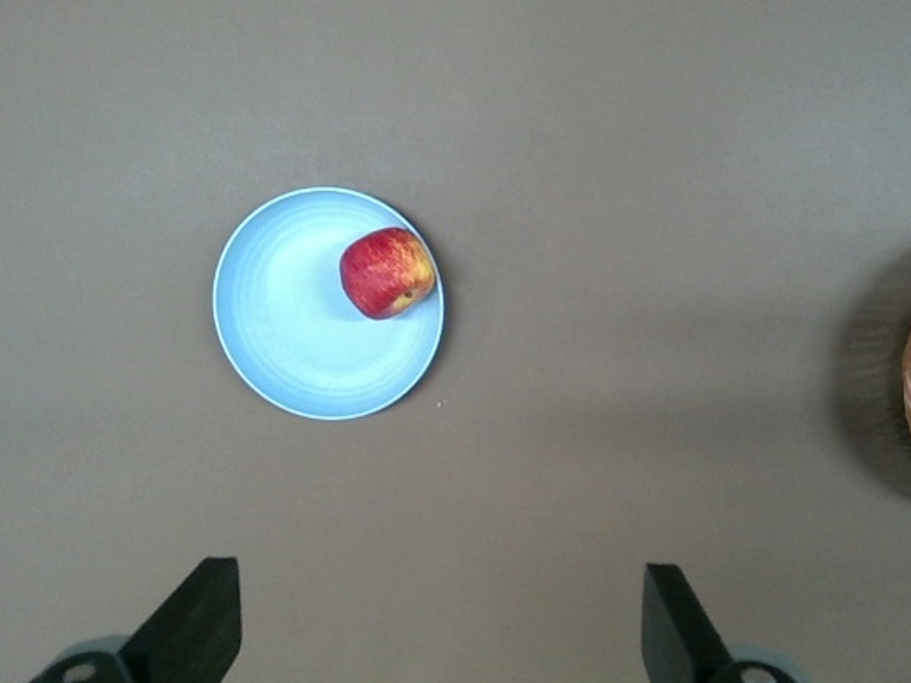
the apple at (387, 274) breadth = 7.1 centimeters
the apple at (387, 274) camera distance = 52.7 centimeters
3D dist the light blue plate at (325, 362) to the apple at (387, 274) = 12.4 centimeters
